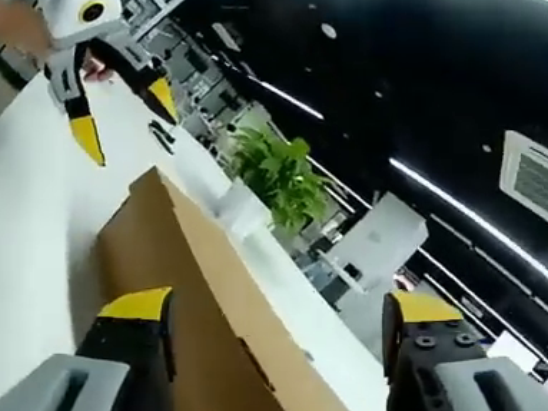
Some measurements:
<question>What's the length of the vector from the spot at [498, 56] to the spot at [341, 176]? I need it in feet. A rough figure will do. Reply in plain English.</question>
<answer>The spot at [498, 56] and the spot at [341, 176] sit about 12 feet from each other.</answer>
<question>What's the extra depth of the spot at [375, 121] beyond the spot at [222, 214]? I need it in feet. A rough figure will do. Reply in plain English.</question>
<answer>How much farther the spot at [375, 121] is than the spot at [222, 214] from the camera: 10 feet.</answer>
<question>Quick check: how far is the spot at [342, 173] from the spot at [253, 98]? I need it in feet. A rough figure will do. Reply in plain English.</question>
<answer>Straight-line distance, the spot at [342, 173] to the spot at [253, 98]: 7 feet.</answer>
